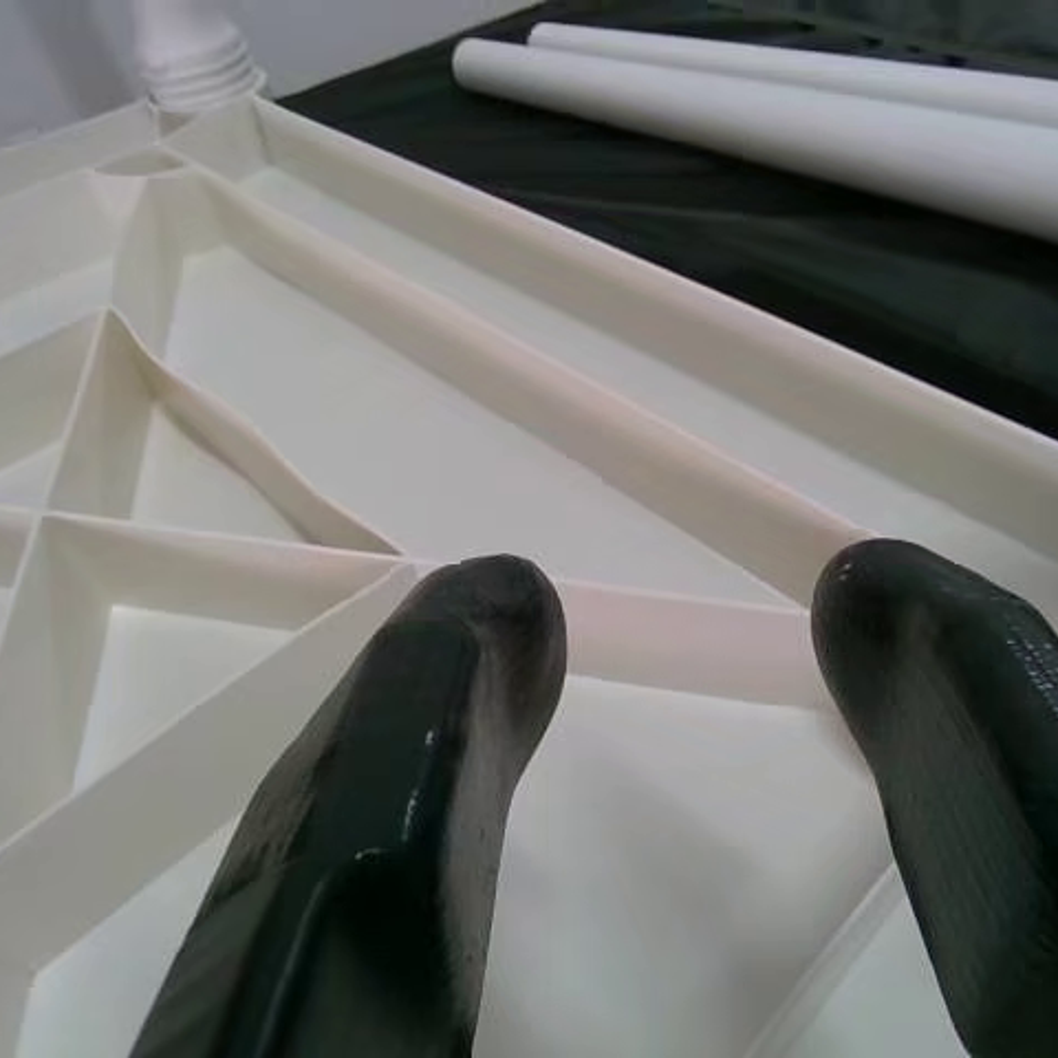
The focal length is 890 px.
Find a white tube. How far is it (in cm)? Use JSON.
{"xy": [197, 67], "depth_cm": 38.3}
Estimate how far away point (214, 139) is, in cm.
38.8
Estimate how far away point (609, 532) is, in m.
0.222
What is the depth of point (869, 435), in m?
0.232
